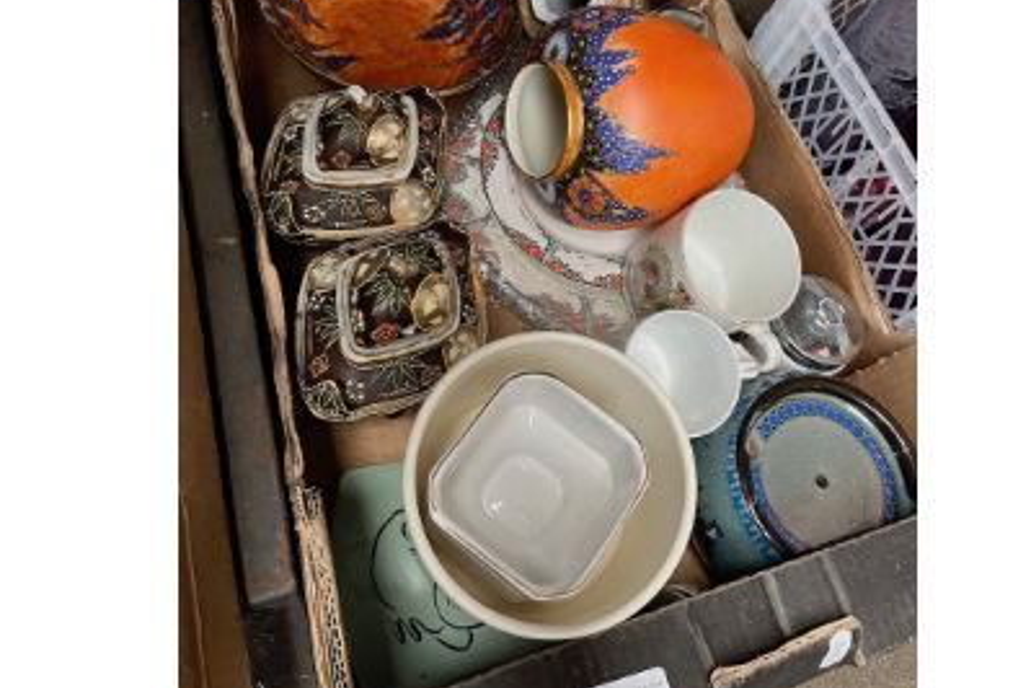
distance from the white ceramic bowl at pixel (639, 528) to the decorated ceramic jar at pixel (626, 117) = 27.4 centimetres
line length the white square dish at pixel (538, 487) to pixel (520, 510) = 1.9 centimetres
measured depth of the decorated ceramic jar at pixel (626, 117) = 84.8 centimetres
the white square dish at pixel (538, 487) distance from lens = 82.2 centimetres
